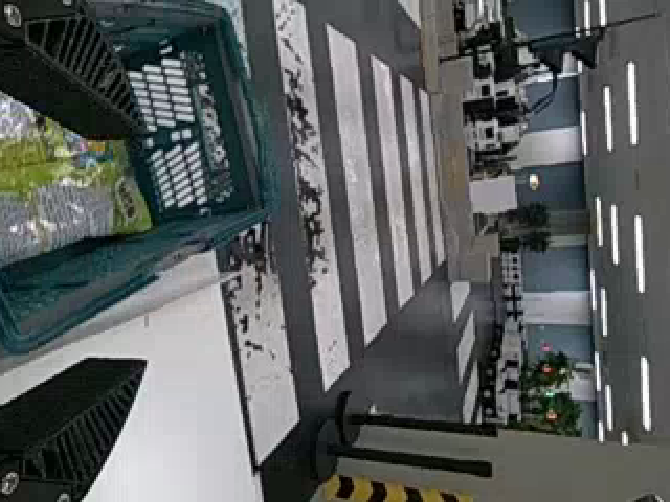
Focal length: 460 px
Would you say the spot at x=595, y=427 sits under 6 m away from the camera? no
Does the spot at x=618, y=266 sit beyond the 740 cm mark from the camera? yes
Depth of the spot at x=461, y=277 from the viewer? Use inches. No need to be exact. 257 in
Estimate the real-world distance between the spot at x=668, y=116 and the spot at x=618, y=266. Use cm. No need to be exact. 453 cm
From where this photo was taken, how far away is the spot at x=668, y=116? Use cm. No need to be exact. 558 cm
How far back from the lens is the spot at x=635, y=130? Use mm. 7236 mm
